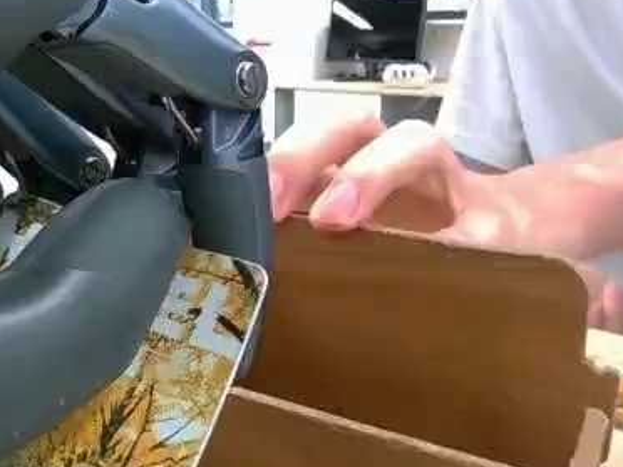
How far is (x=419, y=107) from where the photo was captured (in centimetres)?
258.8

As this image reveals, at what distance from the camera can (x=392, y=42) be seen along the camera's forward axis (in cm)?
282.7

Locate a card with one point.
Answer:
(134, 459)

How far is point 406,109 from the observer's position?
2610 millimetres

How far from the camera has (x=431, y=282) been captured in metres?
0.23

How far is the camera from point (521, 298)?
219 millimetres

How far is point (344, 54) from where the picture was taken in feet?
9.76

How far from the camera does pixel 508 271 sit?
0.717 feet
